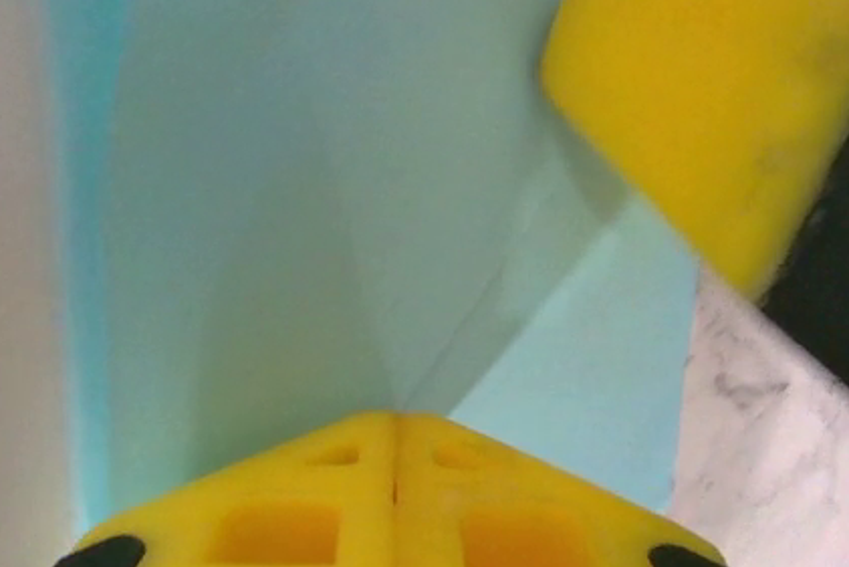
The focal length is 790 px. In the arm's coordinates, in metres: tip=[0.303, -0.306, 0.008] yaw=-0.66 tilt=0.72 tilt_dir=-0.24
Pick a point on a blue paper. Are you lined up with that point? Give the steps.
Blue paper: pixel (271, 118)
Going straight down, the gripper lands at: (393, 458)
Gap right in the image ≈ -0.015 m
Gap up in the image ≈ 0.043 m
Image right, in the arm's axes = (cos(yaw), sin(yaw)) = (cos(-0.66), sin(-0.66)) = (0.790, -0.613)
Image up, in the arm's axes = (-sin(yaw), cos(yaw)) = (0.613, 0.790)
Move = gap right × image right + gap up × image up = -0.015 × (0.790, -0.613) + 0.043 × (0.613, 0.790) = (0.015, 0.043) m
New position = tip + move = (0.303, -0.306) + (0.015, 0.043) = (0.318, -0.263) m
Length of the move = √(0.015² + 0.043²) = 0.046 m
Lined up (within 0.02 m)? 0.046 ≥ 0.02, so no
